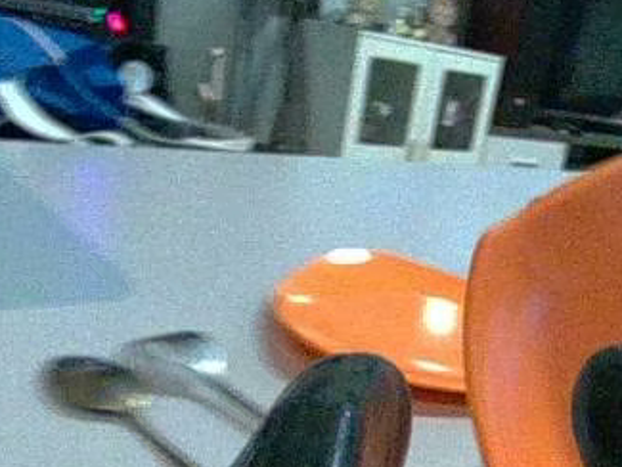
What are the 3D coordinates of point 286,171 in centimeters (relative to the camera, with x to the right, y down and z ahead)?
(-2.7, -7.3, 95.2)

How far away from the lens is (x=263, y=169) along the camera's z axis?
944 millimetres

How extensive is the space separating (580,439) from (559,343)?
0.135 metres

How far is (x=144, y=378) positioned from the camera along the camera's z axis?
407 mm

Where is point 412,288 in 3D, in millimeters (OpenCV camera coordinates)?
(75, 40, 572)

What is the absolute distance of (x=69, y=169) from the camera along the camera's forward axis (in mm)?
838

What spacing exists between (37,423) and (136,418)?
0.139ft

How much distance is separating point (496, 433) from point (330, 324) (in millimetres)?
293

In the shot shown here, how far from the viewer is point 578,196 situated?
23.5 centimetres

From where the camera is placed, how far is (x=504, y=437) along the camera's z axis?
193 millimetres

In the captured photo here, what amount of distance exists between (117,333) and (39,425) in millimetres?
102

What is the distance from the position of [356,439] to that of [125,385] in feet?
1.119

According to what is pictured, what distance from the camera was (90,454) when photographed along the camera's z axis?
347mm

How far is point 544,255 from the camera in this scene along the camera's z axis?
0.757 feet

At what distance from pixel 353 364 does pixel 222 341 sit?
0.382m

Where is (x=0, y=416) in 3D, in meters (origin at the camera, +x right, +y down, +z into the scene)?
(-0.139, 0.084, 0.369)

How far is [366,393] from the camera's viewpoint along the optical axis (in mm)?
84

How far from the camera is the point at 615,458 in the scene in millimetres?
84
